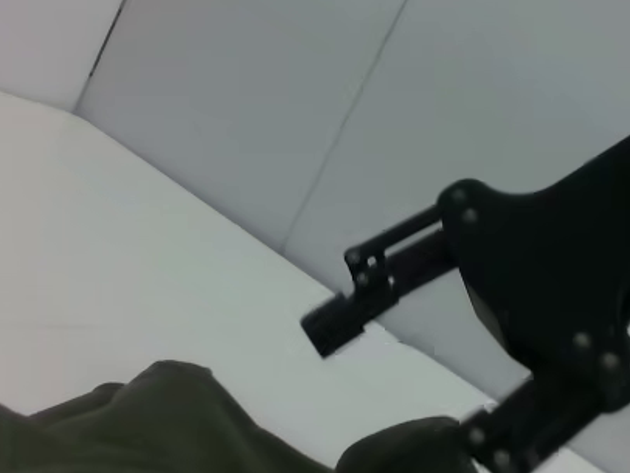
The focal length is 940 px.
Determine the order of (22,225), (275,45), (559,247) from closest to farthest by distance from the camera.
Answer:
(559,247)
(22,225)
(275,45)

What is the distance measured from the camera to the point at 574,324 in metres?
0.29

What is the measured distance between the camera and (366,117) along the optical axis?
1035mm

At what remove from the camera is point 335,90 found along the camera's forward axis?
1057mm

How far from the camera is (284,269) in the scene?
3.357 feet

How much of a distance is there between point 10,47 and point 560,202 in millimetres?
943

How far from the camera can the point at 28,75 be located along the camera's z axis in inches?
45.62

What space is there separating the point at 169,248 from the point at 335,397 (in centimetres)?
25.1

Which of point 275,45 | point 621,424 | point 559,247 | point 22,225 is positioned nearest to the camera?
point 559,247

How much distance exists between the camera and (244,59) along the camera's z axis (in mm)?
1119

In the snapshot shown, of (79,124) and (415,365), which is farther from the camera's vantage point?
(79,124)

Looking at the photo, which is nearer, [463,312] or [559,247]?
[559,247]

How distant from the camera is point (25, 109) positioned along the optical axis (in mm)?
1120

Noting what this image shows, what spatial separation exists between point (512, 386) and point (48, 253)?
47.3cm

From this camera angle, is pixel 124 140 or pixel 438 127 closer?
pixel 438 127

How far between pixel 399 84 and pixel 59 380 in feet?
2.00

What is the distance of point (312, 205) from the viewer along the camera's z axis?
1061 mm

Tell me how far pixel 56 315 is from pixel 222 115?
1.885 ft

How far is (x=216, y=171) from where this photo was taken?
3.710ft

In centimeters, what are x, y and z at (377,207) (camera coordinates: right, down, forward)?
(6.8, -3.2, 102.0)

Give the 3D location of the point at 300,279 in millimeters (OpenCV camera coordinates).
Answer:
(-16, 47, 1015)

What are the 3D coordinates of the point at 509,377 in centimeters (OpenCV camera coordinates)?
(19.2, 14.0, 93.2)

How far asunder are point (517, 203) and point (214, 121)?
2.788 ft
